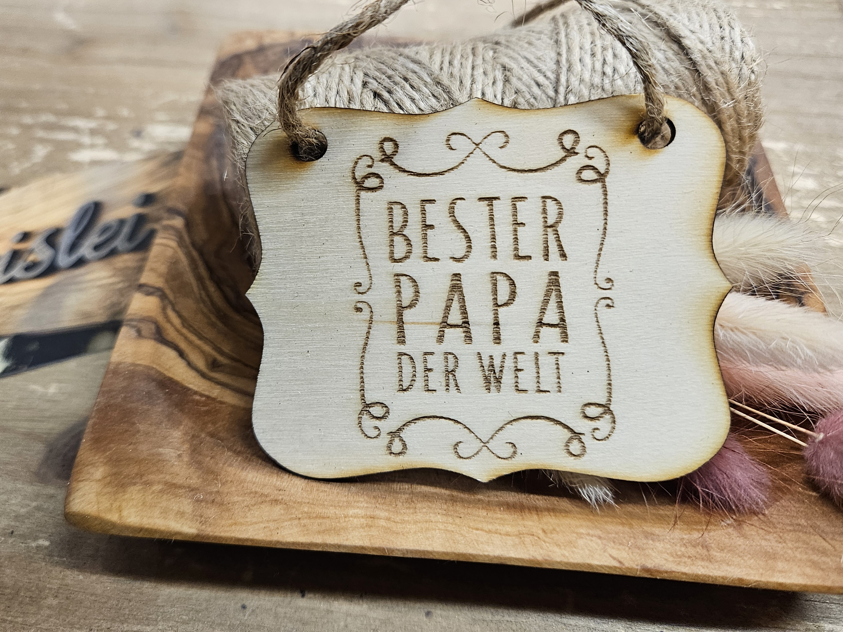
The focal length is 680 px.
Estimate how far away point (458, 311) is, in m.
0.139
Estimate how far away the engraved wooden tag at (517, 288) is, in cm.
14.1
